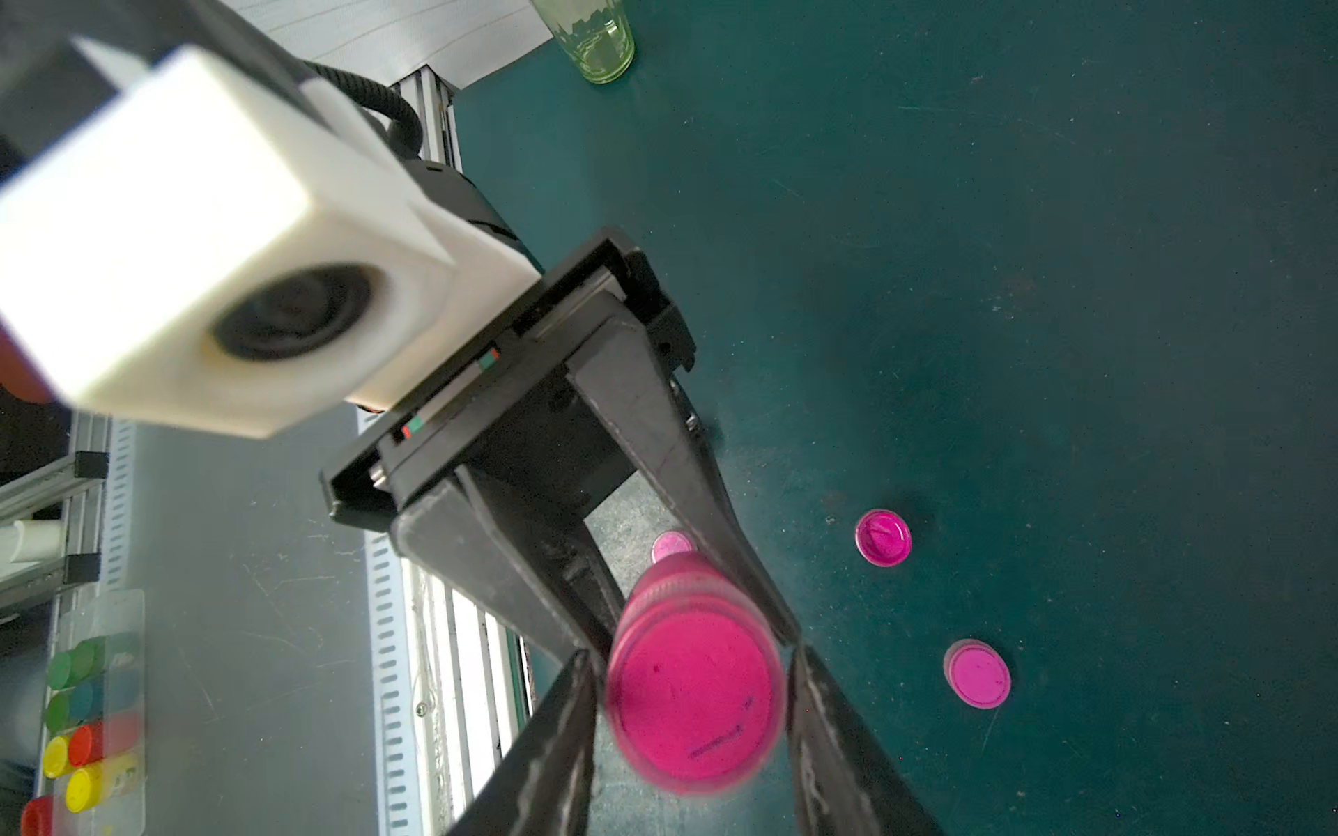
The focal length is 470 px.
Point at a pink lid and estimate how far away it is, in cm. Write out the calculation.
Pixel: (973, 666)
Edges: (955, 692), (999, 655)
Span in the image = √((999 - 955)² + (692 - 655)²) = 57 px
Actual span ≈ 3.3 cm
Depth = focal length × actual span / span in the image = 470 × 3.3 / 57 = 27.2 cm
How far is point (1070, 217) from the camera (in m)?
0.328
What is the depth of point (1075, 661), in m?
0.279
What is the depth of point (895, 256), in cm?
35.6
